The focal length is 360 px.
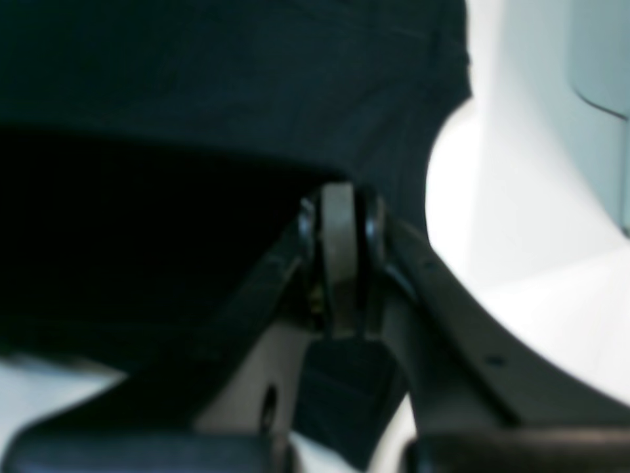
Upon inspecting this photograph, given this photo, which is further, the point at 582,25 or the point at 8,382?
the point at 582,25

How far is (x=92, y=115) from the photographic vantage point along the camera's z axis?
0.196m

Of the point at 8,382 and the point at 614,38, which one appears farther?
the point at 614,38

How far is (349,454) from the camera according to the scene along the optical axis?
0.185 metres

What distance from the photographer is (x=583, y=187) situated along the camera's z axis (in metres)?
0.259

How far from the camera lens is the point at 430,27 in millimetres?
261

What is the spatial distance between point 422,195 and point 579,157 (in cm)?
14.6

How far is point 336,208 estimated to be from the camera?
9.6 centimetres

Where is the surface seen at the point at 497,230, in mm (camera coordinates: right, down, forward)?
(128, -4, 239)

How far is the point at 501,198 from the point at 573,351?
0.388 feet

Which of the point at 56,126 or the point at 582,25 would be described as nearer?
the point at 56,126

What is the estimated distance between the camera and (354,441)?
186mm

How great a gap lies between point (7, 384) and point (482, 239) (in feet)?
0.885

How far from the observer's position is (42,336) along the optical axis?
0.578 ft

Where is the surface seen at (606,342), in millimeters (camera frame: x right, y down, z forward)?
(211, 77, 237)

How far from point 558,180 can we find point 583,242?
5.0cm

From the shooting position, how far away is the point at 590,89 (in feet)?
0.916

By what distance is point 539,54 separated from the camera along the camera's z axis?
0.907 ft

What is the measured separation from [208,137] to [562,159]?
256 mm

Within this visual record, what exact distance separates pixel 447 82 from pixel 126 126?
0.210 meters

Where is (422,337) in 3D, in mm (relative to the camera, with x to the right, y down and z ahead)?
(22, 20, 70)
